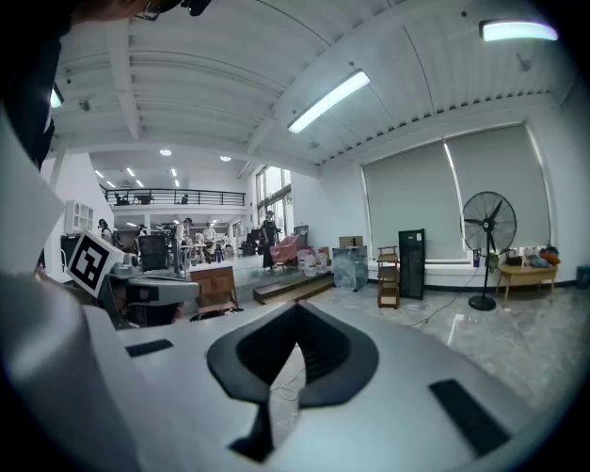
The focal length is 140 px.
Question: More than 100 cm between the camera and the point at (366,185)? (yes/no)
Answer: Yes

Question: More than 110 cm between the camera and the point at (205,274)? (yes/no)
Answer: Yes

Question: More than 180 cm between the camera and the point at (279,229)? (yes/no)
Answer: Yes

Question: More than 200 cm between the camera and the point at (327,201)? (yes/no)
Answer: Yes

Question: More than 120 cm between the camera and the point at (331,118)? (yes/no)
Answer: Yes

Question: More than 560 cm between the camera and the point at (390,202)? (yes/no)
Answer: No

